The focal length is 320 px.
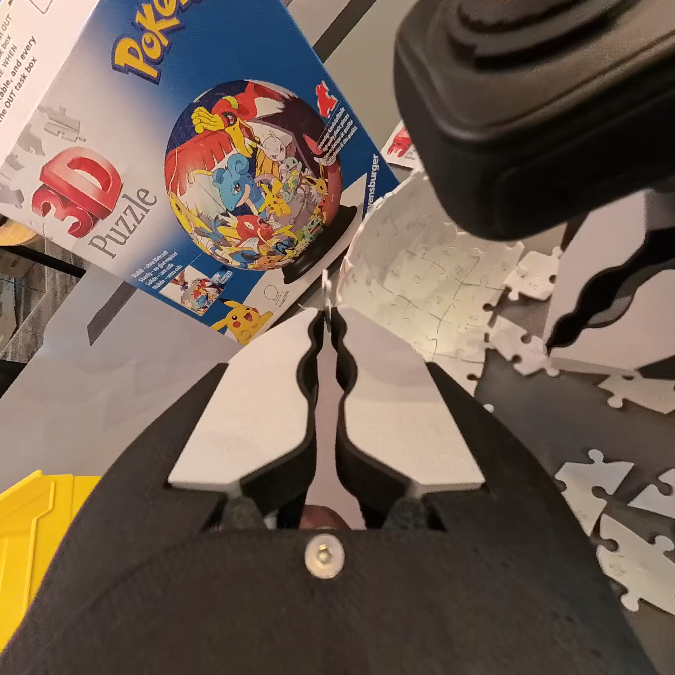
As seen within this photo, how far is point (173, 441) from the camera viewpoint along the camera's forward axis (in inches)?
2.76

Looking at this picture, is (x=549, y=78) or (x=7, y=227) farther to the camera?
(x=7, y=227)

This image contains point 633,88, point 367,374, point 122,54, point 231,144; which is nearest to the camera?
point 633,88

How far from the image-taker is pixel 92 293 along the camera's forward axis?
536mm

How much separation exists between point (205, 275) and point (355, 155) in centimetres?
14.1

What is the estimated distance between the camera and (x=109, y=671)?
38mm

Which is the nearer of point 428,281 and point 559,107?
point 559,107

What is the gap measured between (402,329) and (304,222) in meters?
0.11

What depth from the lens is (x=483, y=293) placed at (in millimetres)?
210

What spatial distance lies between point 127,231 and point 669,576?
1.099 feet

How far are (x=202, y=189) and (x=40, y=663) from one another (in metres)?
0.22

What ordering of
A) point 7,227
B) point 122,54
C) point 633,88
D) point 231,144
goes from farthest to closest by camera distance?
point 7,227
point 231,144
point 122,54
point 633,88

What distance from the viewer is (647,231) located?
0.354 ft

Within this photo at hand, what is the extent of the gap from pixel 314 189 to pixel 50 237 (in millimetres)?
172

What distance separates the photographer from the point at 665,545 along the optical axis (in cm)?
14.7

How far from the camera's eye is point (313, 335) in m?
0.11

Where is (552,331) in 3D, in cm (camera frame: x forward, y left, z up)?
(16.3, -10.6, 0.3)

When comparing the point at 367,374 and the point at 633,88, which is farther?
the point at 367,374

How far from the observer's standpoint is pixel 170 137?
184 mm

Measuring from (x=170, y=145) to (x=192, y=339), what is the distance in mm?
222

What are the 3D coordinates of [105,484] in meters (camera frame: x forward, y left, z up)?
(0.061, 0.046, -0.029)

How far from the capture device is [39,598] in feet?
0.15

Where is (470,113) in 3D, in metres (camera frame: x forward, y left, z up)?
(0.044, -0.018, 0.031)
